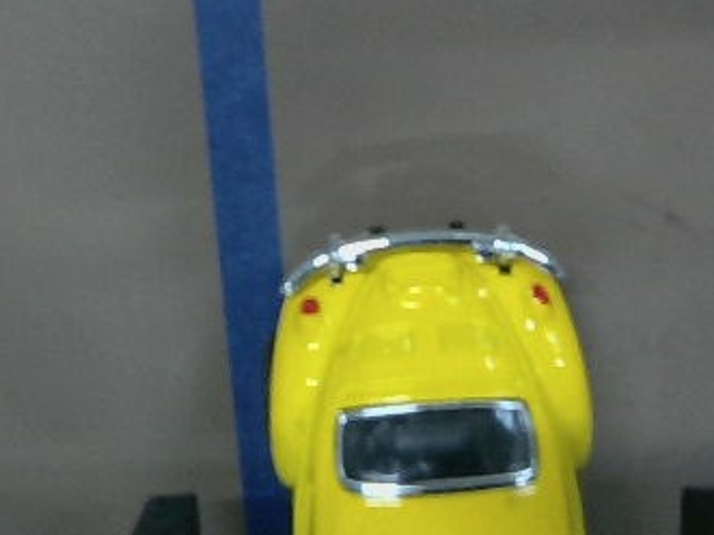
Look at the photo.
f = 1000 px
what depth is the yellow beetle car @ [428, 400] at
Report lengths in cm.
Approximately 13 cm.
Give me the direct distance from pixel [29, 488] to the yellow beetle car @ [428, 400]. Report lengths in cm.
Approximately 8 cm.
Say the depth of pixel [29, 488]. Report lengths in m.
Approximately 0.17 m.
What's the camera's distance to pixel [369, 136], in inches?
Approximately 6 in.
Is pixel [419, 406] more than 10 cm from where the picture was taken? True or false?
True.
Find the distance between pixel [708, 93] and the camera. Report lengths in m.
Approximately 0.15 m.
